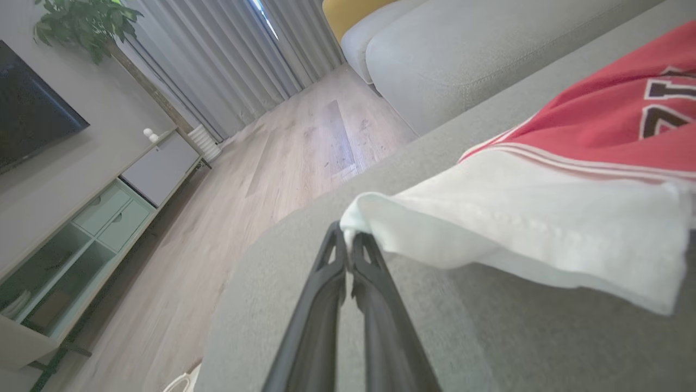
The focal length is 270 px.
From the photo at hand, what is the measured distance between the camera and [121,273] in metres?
1.776

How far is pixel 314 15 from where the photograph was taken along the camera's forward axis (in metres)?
2.904

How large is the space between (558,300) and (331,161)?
1.251 metres

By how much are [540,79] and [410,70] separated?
1.500 ft

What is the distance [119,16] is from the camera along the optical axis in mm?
2115

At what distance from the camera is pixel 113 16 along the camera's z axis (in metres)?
2.105

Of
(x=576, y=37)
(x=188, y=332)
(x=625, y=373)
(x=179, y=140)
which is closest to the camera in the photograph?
(x=625, y=373)

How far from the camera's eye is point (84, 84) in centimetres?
210.8

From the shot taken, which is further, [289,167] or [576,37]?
[289,167]

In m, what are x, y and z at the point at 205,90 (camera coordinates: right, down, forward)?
(-1.745, -1.436, 3.206)

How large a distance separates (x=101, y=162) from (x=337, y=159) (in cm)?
195.4

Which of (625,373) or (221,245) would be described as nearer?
(625,373)

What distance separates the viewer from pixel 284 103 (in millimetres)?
3232

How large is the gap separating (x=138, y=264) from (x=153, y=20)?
2.742 meters

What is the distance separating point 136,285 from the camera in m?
1.484

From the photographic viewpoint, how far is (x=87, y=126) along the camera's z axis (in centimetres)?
191.1

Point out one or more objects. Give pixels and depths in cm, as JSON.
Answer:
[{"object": "low cabinet", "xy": [81, 229], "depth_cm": 136.2}]

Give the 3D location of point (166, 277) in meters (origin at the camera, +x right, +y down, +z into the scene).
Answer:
(-0.944, 0.363, 1.355)
